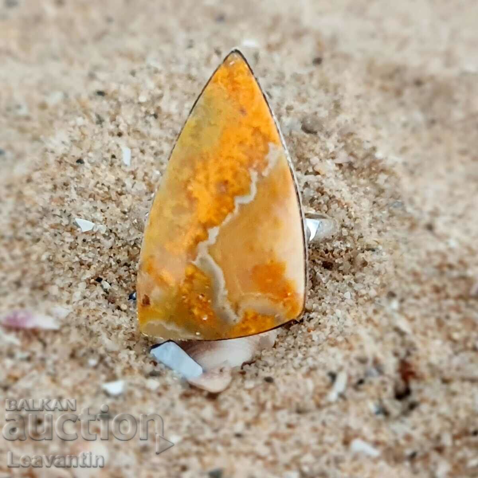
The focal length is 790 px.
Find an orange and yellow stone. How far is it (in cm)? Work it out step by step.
Position in the image: (225, 222)
Endpoints: (210, 339), (239, 52)
Size in the image = sqrt((239 - 210)^2 + (339 - 52)^2) = 288 px
Physical size: about 3.1 cm
Distance from the camera = focal length * physical size / size in the image = 790 * 3.1 / 288 = 8.5 cm
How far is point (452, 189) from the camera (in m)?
0.10
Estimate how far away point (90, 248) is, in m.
0.09
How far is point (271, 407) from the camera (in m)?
0.09
